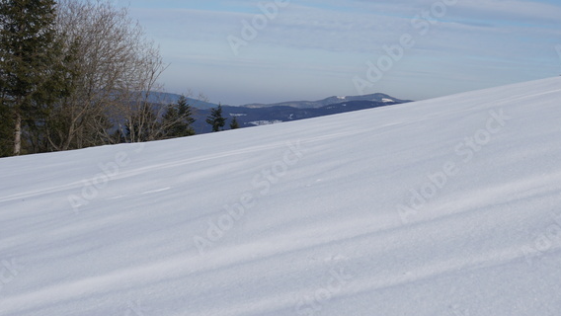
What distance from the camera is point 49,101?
22.4 m

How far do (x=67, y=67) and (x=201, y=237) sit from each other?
71.7ft

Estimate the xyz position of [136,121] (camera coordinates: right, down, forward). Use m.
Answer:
(-6.30, -1.62, 26.41)

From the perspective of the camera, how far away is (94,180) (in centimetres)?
443

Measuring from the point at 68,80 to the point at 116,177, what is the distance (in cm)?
1952

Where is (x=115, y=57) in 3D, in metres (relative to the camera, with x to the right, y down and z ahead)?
(-6.88, -4.23, 25.05)

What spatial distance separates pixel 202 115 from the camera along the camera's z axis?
3184 cm

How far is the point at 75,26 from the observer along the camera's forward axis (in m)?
24.8

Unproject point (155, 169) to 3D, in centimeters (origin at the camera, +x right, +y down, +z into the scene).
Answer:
(-96, 9, 462)

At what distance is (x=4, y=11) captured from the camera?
21.9 meters

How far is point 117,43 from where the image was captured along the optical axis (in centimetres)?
2524

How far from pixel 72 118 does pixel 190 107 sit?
696 centimetres

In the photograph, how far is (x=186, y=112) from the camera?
2900cm

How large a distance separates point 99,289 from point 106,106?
23.0 meters

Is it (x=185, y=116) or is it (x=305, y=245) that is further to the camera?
(x=185, y=116)

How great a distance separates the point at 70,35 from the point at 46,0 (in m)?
2.30

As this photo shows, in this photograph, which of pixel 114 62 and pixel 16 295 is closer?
pixel 16 295

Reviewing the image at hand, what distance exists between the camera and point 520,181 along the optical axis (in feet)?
6.81

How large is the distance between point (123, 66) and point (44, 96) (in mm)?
4092

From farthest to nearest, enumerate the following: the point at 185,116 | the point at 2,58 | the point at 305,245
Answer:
the point at 185,116
the point at 2,58
the point at 305,245

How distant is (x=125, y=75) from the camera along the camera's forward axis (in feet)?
82.9

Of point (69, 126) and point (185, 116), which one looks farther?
point (185, 116)

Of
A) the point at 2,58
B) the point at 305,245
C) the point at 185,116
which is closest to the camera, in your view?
the point at 305,245
